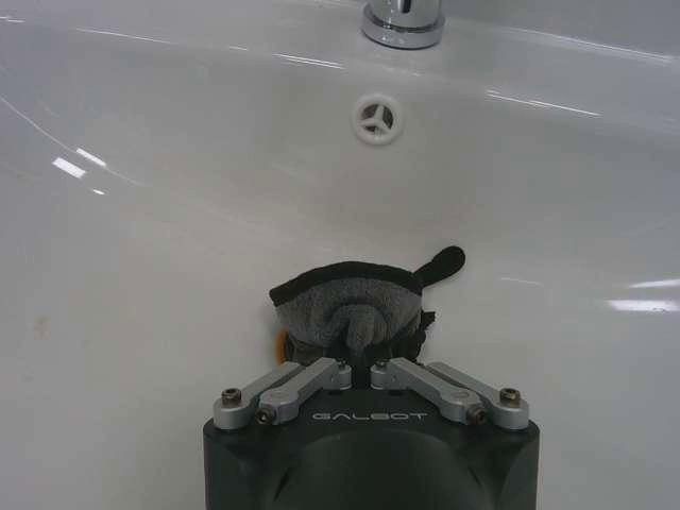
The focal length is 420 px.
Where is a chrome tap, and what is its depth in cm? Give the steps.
Position in the image: (397, 23)
Edge pixels: (362, 24), (443, 24)
Apparent size = 443 − 362 = 81 px
Physical size ≈ 4.6 cm
Depth = focal length × physical size ÷ apparent size = 420 × 4.6 ÷ 81 = 23.9 cm
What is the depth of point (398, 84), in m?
0.22
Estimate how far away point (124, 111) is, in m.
0.25
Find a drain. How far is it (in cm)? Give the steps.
Position in the image: (376, 117)
Edge pixels: (377, 94), (377, 145)
Apparent size = 145 − 94 = 51 px
Physical size ≈ 2.7 cm
Depth = focal length × physical size ÷ apparent size = 420 × 2.7 ÷ 51 = 22.2 cm
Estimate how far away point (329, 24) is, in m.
0.24
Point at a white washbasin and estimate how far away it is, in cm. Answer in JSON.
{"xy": [185, 165], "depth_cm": 26.4}
